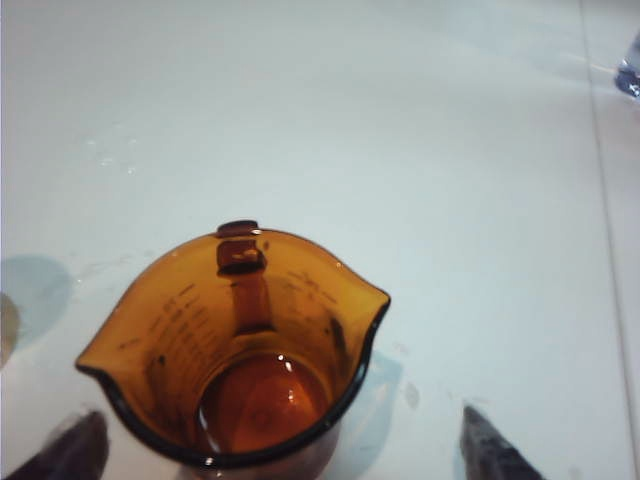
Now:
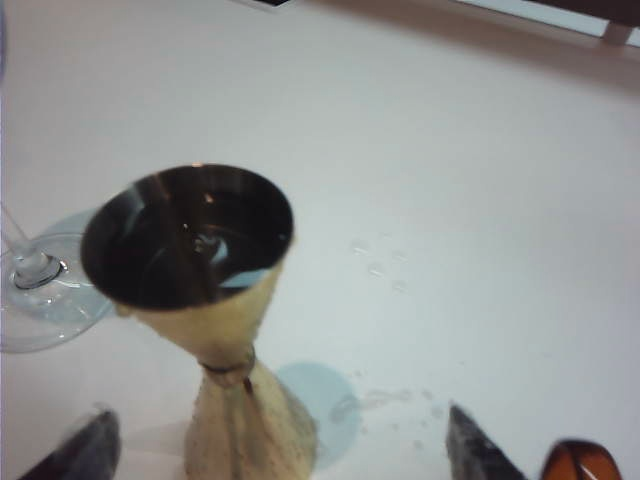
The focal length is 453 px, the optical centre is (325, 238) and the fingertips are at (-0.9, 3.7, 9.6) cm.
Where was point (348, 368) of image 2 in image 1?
[62, 252]
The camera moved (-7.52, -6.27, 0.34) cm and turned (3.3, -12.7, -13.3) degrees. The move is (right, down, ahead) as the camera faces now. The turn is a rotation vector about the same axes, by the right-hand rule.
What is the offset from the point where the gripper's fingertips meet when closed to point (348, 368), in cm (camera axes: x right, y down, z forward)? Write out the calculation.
In image 1: (62, 252)
Lens distortion: small
Corrected for the turn = (62, 252) rotated by (-3.3, 12.7, 13.3) degrees = (183, 231)
Parallax in x = 183 - 348 = -165 px
Pixels from centre = 183 - 325 = -142 px
Depth = (focal length × move right - pixels from centre × move ahead) / parallax = (453 × (-7.52) - (-142) × 0.34) / (-165) = (-3406.56 - (-48.28)) / (-165) = -3358.28 / (-165) = 20.4 cm
Right of the camera = (x - centre x) × depth / focal length = (348 - 325) × 20.4 / 453 = 1.0 cm
Down from the camera = (y - centre y) × depth / focal length = (368 - 238) × 20.4 / 453 = 5.9 cm
From the fingertips = (right, down, depth) - fingertips = (1.0, 5.9, 20.4) - (-0.9, 3.7, 9.6) = (1.9, 2.2, 10.8) cm
Between the fingers? no
